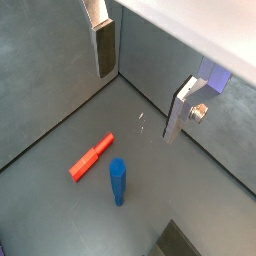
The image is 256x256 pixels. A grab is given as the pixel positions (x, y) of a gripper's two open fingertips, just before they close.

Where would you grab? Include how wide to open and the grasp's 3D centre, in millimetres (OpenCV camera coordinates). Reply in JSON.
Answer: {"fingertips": [[75, 156], [110, 160]], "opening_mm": 73, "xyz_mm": [-65, 45, 316]}

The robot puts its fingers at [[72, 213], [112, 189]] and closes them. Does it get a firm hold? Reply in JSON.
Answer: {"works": false, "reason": "finger_hits_object"}

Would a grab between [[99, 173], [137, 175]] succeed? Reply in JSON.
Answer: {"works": true}

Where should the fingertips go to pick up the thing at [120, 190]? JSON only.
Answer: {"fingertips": [[103, 182], [132, 178]]}

